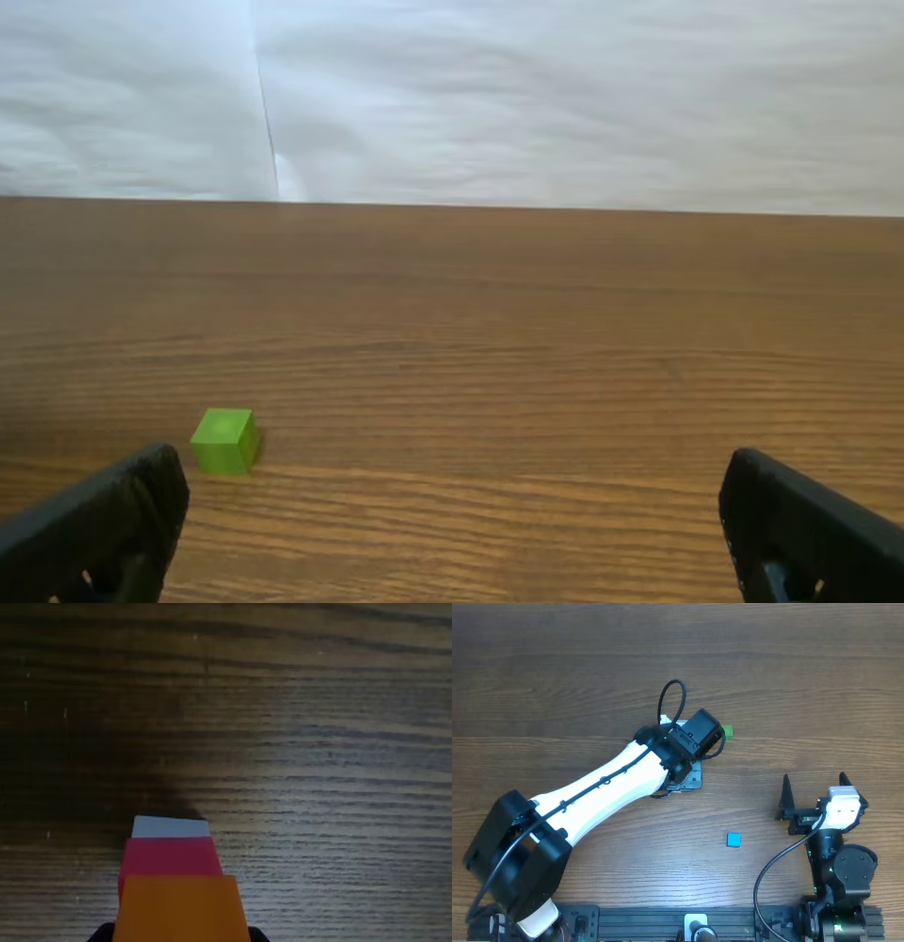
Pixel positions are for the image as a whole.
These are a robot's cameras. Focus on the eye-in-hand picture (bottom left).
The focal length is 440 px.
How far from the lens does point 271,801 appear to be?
158 mm

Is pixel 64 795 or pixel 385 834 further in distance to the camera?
pixel 385 834

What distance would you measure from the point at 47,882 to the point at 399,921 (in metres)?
0.14

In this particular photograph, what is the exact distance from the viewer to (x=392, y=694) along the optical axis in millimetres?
157

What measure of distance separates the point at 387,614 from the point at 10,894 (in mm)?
163

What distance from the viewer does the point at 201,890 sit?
0.299 feet

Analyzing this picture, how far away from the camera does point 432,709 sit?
160mm

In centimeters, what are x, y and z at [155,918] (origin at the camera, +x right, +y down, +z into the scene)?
(-1.3, 2.8, 8.1)

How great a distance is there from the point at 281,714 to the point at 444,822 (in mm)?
75

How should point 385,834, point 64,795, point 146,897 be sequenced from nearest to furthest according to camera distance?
point 146,897
point 64,795
point 385,834

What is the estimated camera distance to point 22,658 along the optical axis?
0.443ft

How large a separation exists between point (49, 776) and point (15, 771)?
1.1cm

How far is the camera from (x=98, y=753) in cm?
14.5

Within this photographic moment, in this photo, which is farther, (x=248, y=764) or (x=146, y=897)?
(x=248, y=764)

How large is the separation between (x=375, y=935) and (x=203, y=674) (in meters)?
0.12

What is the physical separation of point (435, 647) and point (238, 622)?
0.221 ft

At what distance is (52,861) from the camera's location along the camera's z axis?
149mm

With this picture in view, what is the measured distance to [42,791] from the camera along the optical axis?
14.4cm

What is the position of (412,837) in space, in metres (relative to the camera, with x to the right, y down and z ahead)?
(0.068, 0.024, 0.169)

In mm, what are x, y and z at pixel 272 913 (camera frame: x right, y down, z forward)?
(17, 54, 167)

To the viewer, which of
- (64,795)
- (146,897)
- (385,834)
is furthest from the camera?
(385,834)

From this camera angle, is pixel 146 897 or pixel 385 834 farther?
pixel 385 834

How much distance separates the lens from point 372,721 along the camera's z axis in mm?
158
